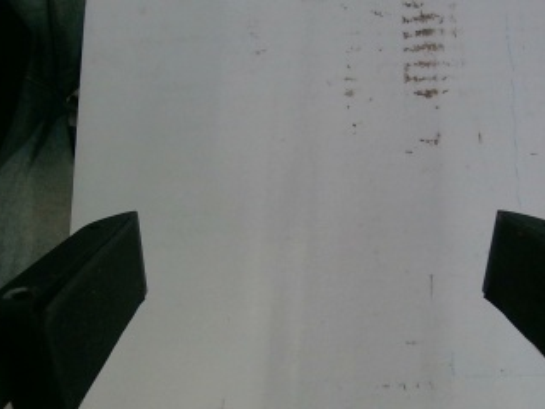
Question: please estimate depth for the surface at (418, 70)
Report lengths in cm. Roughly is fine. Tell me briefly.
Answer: The distance from the camera to the surface at (418, 70) is 26 cm.

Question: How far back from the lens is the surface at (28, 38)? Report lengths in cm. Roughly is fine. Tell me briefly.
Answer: The surface at (28, 38) appears at a camera distance of 38 cm.

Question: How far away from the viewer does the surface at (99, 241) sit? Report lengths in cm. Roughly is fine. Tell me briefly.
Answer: The distance from the camera to the surface at (99, 241) is 8 cm.

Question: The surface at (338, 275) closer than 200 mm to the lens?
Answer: No.

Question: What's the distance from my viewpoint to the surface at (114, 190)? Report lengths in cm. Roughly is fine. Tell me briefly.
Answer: The range from the camera to the surface at (114, 190) is 25 cm.

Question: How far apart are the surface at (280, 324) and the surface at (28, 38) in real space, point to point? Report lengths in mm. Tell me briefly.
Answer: The 3D distance between the surface at (280, 324) and the surface at (28, 38) comes to 379 mm.

